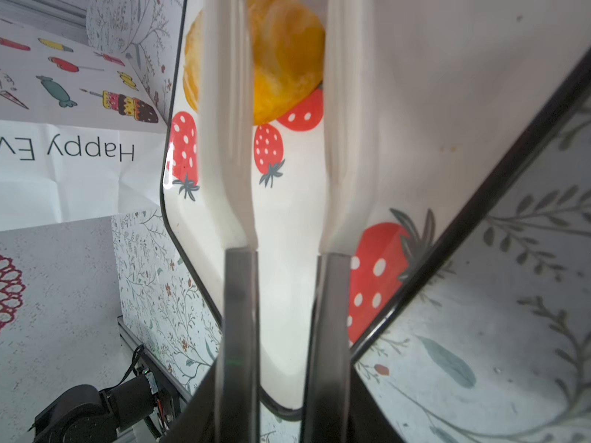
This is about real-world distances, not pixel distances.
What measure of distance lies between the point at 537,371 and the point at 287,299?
0.415ft

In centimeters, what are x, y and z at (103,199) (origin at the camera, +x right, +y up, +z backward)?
(-22.4, 2.4, -27.7)

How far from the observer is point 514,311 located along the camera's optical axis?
9.9 cm

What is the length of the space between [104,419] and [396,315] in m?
0.460

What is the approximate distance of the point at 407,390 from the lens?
13.2cm

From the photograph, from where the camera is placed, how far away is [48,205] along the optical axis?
0.244 metres

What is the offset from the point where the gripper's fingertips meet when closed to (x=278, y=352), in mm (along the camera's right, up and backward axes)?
(-7, -45, -96)

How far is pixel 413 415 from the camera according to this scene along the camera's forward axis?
131 mm

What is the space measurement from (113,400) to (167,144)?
0.387m

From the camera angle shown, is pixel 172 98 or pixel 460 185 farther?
pixel 172 98

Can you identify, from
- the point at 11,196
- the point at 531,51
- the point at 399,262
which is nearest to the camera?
the point at 531,51

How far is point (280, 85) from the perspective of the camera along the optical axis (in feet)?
0.381

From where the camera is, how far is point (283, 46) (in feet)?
0.351

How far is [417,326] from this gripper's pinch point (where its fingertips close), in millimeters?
71

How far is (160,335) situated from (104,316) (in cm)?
36.9

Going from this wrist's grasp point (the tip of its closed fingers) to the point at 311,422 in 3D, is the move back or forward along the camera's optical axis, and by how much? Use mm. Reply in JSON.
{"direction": "back", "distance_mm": 36}

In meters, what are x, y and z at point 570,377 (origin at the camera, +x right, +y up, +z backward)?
(0.095, -0.050, -0.092)

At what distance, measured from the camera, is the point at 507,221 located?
0.097 m

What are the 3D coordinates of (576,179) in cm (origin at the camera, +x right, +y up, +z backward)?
(9.1, 1.3, -8.5)

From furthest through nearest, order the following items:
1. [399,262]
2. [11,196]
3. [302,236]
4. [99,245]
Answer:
[99,245], [11,196], [302,236], [399,262]

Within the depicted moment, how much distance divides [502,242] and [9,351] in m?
0.853

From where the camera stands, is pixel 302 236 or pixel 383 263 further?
pixel 302 236

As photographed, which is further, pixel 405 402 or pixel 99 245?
pixel 99 245

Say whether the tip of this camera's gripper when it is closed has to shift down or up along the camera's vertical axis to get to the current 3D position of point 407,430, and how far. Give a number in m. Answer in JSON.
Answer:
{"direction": "down", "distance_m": 0.053}

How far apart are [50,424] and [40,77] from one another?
40.7 centimetres

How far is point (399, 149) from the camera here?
0.117 m

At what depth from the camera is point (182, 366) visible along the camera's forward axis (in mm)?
353
